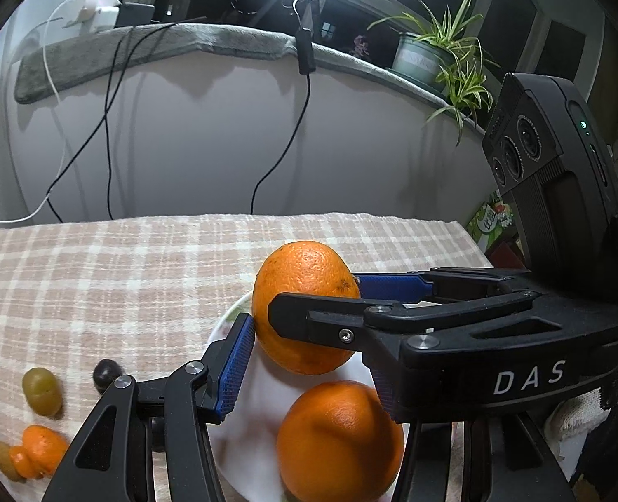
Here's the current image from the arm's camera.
- Locate a checked cloth and estimate the distance from the camera (millimeters).
- (107, 268), 165 millimetres
- Between the large orange at (304, 271) and pixel (262, 110), which is further from where the shot was taken? Tell me briefly.
- pixel (262, 110)
- Locate a dark grape and estimate the distance from the camera (millimeters).
- (106, 374), 100 millimetres
- please estimate depth for pixel (258, 144)
Measure in millimeters. Tell me briefly.
- About 365 millimetres from the camera.
